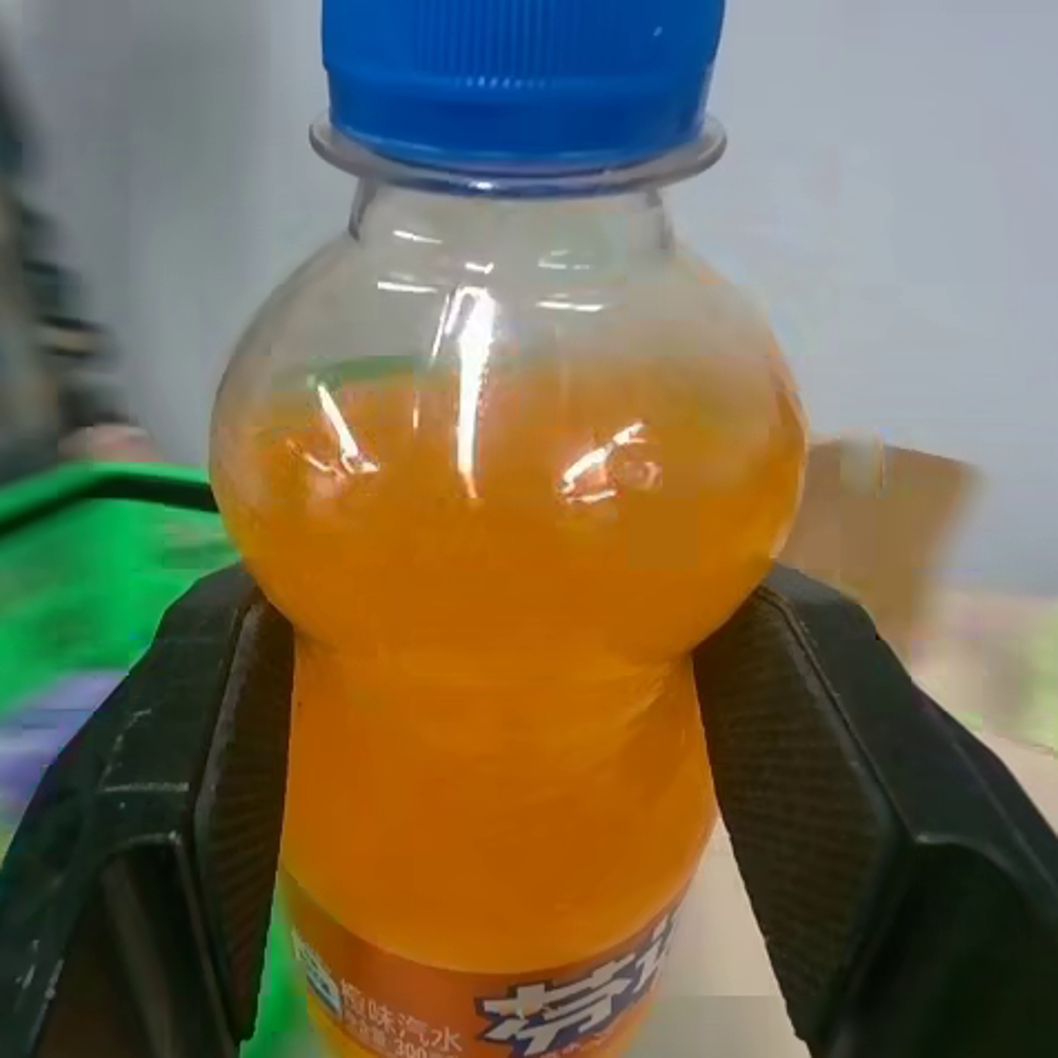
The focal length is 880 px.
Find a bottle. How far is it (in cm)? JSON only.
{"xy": [510, 432], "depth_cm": 6.9}
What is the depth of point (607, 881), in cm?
9.3
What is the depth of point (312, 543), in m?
0.07
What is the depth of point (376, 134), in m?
0.07
